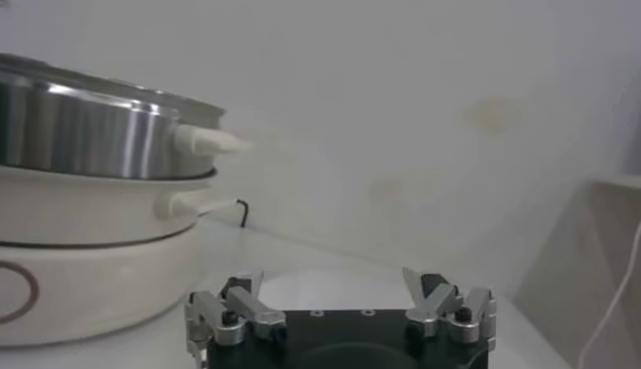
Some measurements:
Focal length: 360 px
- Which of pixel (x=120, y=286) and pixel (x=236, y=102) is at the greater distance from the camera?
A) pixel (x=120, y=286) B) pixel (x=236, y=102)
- B)
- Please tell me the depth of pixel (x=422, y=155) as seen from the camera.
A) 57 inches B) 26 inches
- B)
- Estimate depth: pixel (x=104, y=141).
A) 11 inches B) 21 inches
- A)
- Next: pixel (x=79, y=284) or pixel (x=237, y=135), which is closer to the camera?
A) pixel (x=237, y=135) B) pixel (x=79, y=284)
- B)
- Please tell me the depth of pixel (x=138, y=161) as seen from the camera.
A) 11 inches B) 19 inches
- A)
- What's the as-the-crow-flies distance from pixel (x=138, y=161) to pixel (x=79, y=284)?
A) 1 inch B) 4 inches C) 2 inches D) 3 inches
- B)
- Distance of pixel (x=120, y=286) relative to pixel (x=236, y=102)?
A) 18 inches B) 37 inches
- A)
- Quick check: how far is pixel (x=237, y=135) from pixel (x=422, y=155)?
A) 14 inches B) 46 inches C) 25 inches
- A)
